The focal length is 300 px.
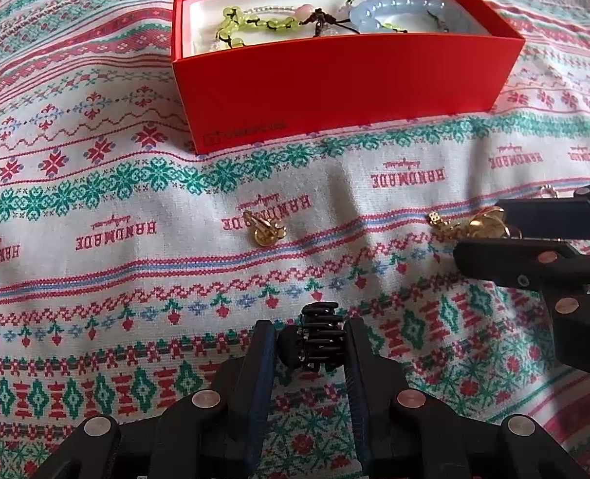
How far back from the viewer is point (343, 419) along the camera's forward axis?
0.115 meters

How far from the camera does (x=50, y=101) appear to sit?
16.7 centimetres

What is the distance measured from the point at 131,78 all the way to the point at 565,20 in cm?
44.8

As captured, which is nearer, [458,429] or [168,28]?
[458,429]

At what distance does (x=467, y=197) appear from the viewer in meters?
0.165

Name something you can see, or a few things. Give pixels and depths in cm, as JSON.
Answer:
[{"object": "red box", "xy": [337, 89], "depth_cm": 15.6}, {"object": "gold earring", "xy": [266, 230], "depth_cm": 15.7}, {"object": "cloth", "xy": [69, 245], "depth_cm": 14.1}]

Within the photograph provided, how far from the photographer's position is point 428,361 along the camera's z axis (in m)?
0.126

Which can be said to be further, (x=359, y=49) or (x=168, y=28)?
(x=168, y=28)

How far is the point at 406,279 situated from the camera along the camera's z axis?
0.143 m

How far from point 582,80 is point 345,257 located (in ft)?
0.933

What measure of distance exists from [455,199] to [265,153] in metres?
0.097

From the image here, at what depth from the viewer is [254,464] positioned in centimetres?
6.8

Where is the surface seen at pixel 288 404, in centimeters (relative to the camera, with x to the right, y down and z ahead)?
(-0.3, 5.8, 11.7)

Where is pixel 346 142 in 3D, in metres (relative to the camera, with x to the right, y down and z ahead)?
(0.025, -0.048, 0.170)

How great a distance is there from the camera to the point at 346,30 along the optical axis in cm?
16.4

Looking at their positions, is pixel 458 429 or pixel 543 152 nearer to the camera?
pixel 458 429

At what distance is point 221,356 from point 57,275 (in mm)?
85

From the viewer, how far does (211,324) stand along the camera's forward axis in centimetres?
13.2
